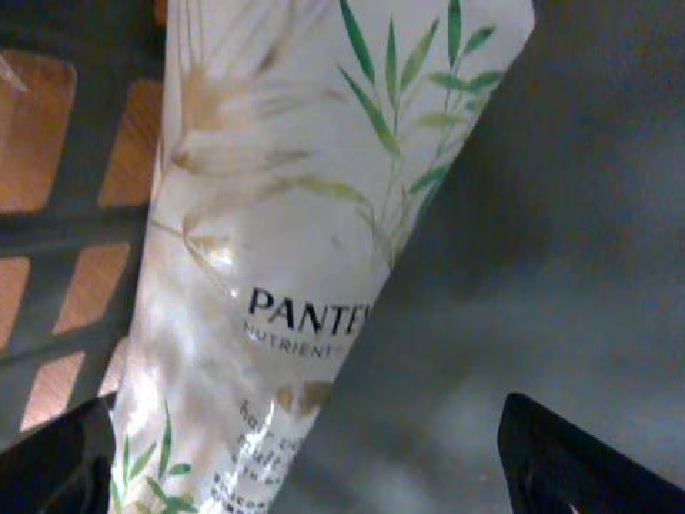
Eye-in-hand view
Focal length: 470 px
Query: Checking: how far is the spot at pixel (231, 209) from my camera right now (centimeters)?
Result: About 7.7 cm
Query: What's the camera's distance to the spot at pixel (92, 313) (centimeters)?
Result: About 10.7 cm
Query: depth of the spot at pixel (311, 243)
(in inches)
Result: About 3.1 in
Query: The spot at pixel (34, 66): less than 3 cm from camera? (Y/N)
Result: N
